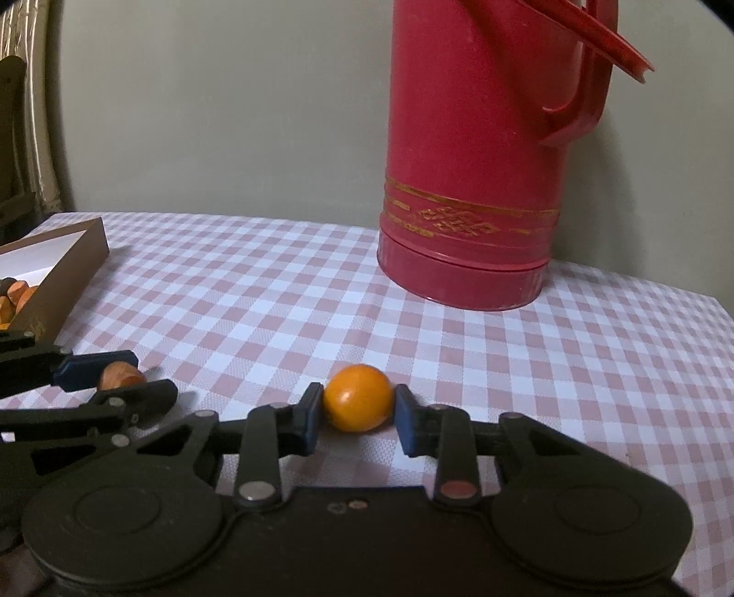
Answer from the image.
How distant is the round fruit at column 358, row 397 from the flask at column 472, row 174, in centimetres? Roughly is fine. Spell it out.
fifteen centimetres

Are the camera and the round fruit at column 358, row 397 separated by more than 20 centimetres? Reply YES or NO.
NO

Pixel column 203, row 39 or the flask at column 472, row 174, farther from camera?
pixel column 203, row 39

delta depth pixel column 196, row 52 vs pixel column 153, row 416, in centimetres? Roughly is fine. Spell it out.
seventeen centimetres

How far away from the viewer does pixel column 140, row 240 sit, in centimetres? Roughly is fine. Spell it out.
thirty-four centimetres

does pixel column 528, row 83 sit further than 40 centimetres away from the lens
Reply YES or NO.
NO

